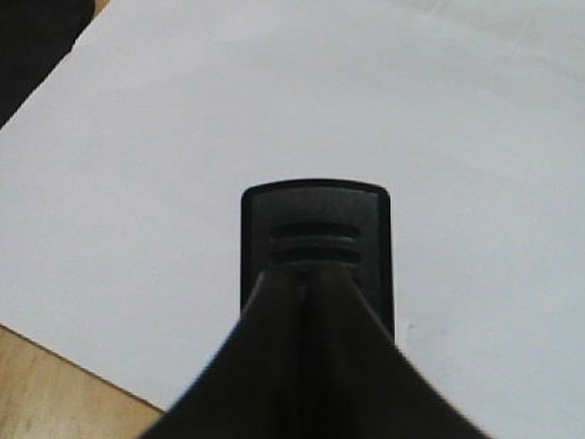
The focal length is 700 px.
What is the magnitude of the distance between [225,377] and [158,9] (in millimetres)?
244

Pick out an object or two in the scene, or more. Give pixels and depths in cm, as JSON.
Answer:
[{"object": "paper", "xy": [459, 114], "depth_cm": 26.2}, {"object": "stapler", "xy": [315, 235], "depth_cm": 15.2}]

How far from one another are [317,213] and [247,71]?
0.144 metres

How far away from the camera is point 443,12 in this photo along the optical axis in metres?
0.285

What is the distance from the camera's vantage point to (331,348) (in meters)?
0.092

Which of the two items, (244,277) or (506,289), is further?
(506,289)

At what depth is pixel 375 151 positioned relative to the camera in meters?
0.260

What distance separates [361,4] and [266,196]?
0.538 ft

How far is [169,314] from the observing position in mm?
244

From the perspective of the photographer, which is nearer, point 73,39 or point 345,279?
point 345,279

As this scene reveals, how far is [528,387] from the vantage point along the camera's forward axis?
221mm

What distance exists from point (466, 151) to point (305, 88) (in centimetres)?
6.7

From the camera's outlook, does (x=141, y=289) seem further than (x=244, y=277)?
Yes

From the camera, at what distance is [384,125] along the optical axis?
0.867 feet

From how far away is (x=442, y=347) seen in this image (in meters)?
0.229

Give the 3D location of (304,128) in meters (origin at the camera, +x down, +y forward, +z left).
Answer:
(-0.035, 0.268, -0.005)

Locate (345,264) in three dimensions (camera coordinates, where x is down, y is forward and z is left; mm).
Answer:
(9, 151, -11)

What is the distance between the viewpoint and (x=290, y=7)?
0.294m
